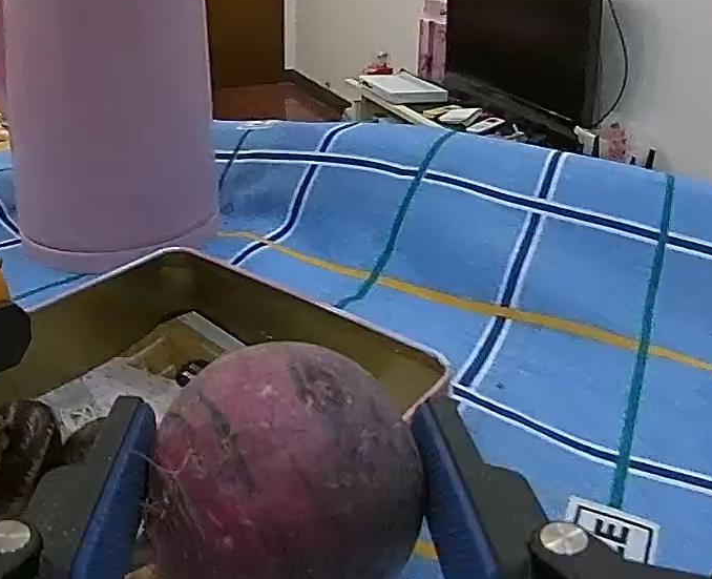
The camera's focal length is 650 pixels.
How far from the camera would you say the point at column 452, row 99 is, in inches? approx. 86.9 in
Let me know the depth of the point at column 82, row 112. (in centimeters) approx. 32.7 cm
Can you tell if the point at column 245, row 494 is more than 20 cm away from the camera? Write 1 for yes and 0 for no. 0
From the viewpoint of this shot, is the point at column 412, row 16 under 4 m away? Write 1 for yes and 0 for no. 1
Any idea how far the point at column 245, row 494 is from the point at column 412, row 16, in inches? approx. 113.3 in
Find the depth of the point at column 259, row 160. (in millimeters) approx. 460 mm
